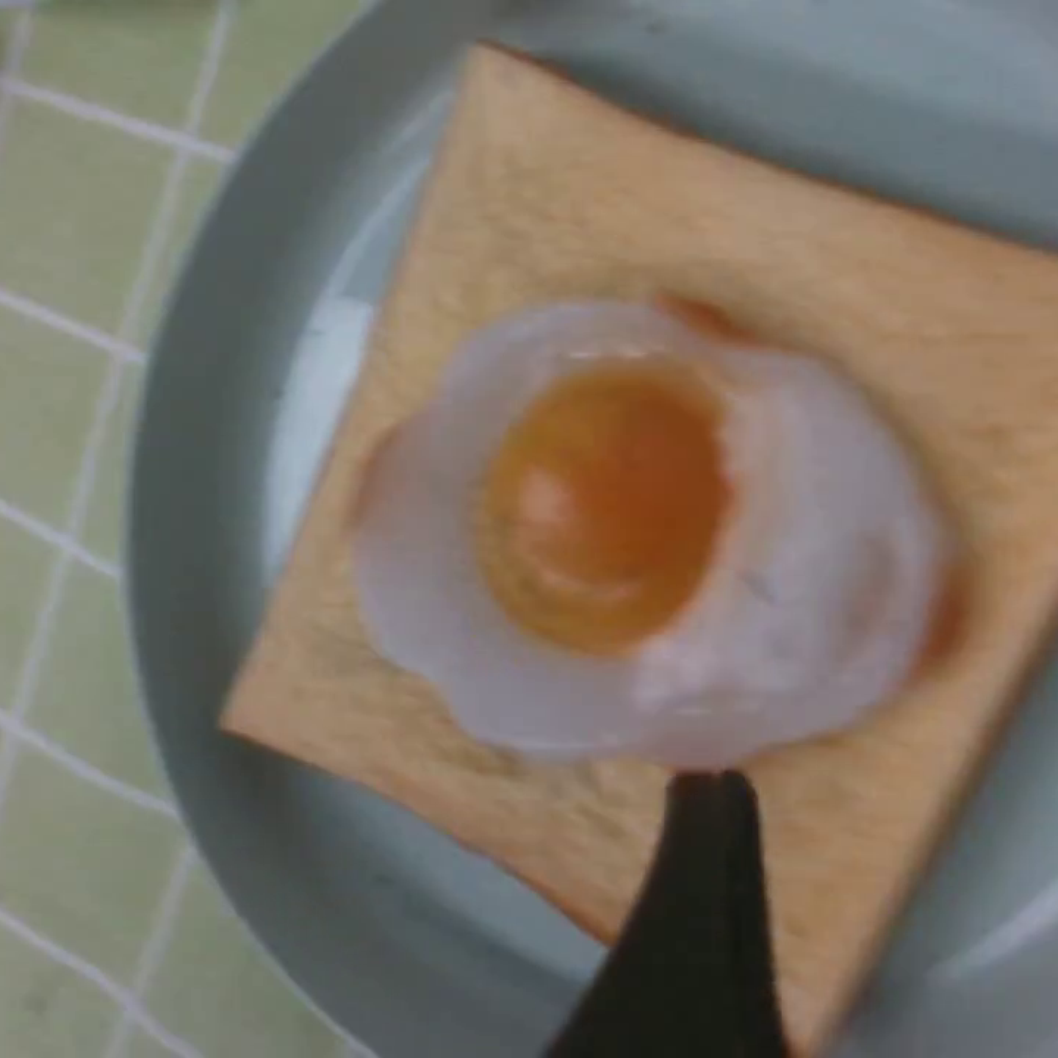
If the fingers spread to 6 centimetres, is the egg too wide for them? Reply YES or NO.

YES

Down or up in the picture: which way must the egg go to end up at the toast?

up

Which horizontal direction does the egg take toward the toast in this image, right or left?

right

